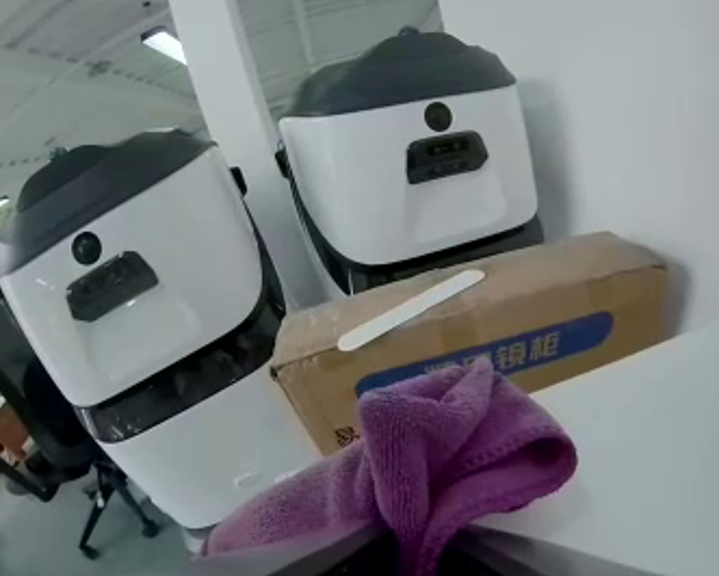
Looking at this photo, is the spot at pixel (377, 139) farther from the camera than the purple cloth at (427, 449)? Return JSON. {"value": true}
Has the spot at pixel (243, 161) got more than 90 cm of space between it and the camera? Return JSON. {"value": true}
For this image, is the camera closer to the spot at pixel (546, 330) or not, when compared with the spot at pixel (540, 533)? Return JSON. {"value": false}
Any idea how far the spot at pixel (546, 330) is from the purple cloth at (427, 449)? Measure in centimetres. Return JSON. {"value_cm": 38.8}
